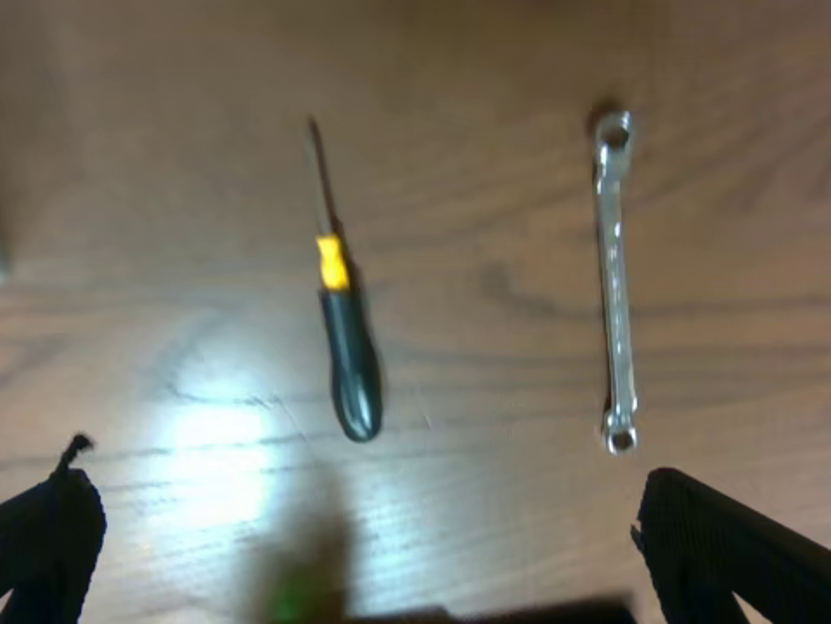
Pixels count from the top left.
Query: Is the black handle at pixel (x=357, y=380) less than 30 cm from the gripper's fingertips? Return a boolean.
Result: true
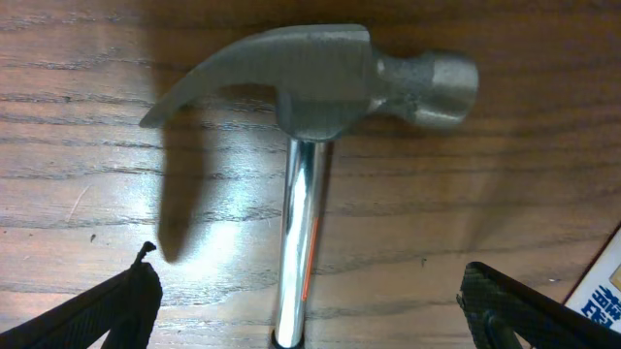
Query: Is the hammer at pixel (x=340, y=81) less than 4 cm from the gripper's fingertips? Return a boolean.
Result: false
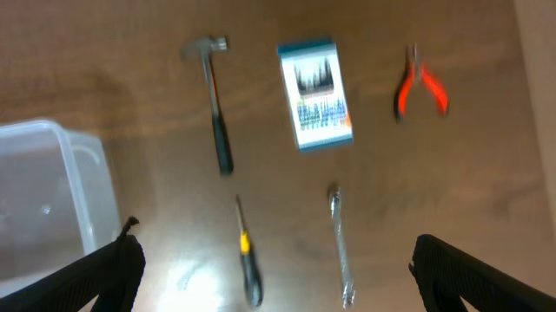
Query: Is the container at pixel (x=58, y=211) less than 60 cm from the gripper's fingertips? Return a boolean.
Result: true
